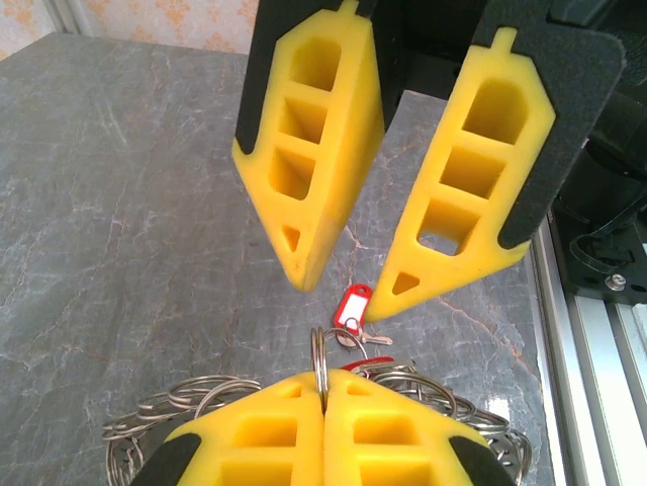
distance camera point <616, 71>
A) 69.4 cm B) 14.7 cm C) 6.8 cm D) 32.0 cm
C) 6.8 cm
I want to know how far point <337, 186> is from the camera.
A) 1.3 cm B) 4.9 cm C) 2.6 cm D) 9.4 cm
D) 9.4 cm
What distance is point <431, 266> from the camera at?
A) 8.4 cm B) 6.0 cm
A) 8.4 cm
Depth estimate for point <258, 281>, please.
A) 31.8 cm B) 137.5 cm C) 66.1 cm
A) 31.8 cm
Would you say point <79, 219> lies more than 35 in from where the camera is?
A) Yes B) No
B) No
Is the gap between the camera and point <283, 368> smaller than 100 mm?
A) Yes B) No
B) No
